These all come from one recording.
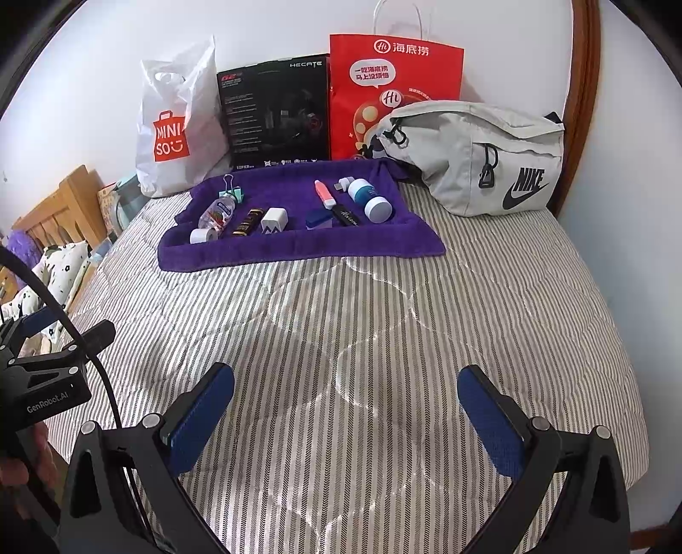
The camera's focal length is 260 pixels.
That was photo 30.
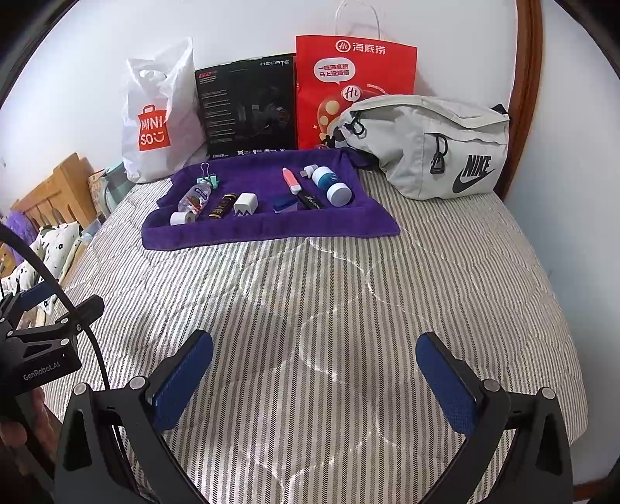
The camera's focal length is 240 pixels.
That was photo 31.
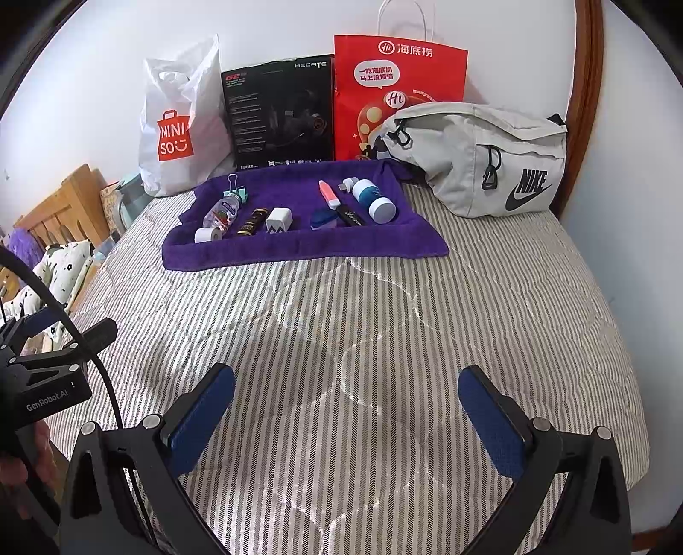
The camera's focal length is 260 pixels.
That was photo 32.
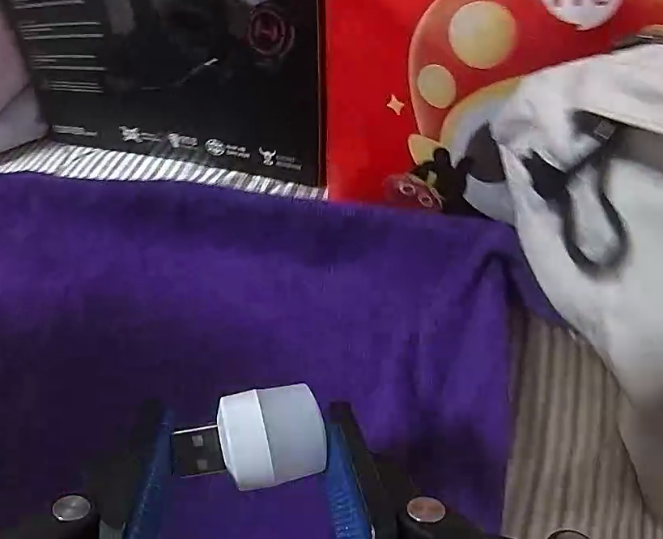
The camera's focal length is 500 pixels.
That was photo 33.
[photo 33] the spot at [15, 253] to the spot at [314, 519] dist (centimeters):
22.1
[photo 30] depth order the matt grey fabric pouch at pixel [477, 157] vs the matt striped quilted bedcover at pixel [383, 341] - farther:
matt grey fabric pouch
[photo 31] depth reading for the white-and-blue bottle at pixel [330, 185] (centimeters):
34.2
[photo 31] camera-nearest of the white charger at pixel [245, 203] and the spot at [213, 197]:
white charger at pixel [245, 203]
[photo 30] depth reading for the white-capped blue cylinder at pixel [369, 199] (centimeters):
33.6
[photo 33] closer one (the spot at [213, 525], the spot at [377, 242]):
spot at [213, 525]
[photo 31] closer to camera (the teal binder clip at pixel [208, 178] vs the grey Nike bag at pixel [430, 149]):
grey Nike bag
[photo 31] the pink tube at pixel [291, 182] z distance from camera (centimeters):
38.4
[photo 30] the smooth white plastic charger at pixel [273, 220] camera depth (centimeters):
32.1
